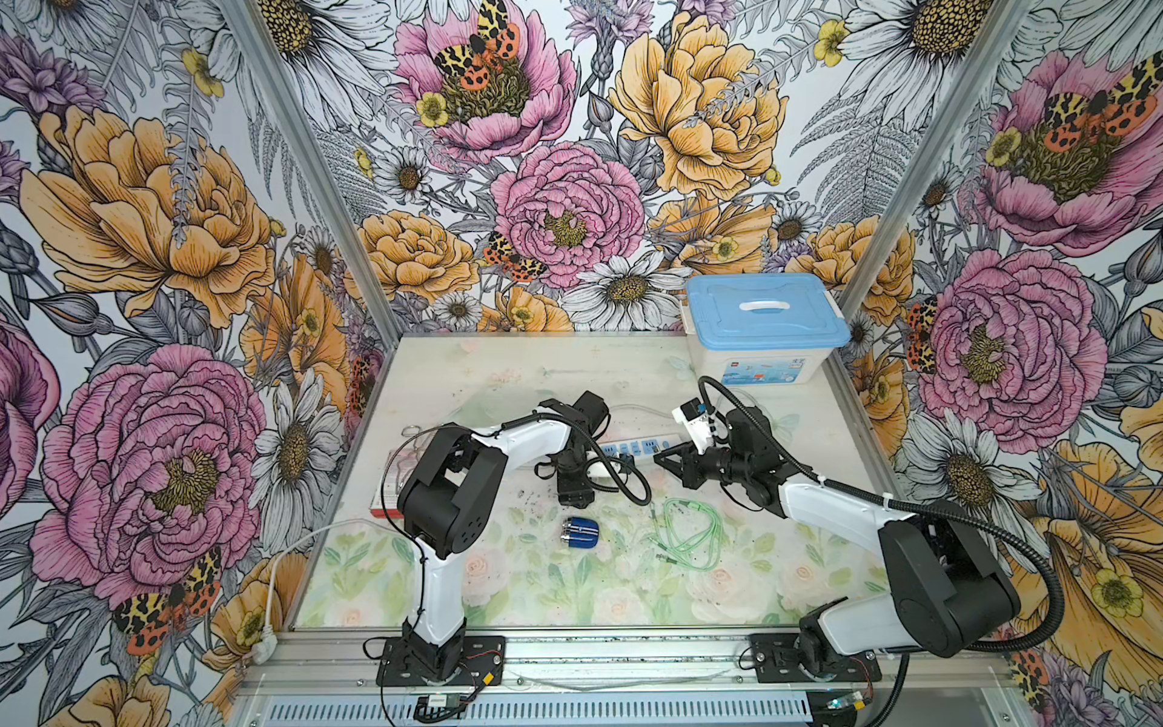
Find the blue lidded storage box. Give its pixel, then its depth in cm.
(741, 329), 101.6 cm
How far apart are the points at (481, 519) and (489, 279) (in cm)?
75.2
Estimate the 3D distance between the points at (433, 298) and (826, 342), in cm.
94.9
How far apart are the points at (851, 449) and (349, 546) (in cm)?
105.9
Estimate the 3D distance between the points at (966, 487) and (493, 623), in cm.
88.0
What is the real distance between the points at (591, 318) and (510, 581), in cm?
68.8
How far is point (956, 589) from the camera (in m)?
0.453
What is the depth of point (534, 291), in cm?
118.0
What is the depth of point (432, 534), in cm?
52.4
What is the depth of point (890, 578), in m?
0.476
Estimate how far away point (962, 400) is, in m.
0.844
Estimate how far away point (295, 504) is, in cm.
87.3
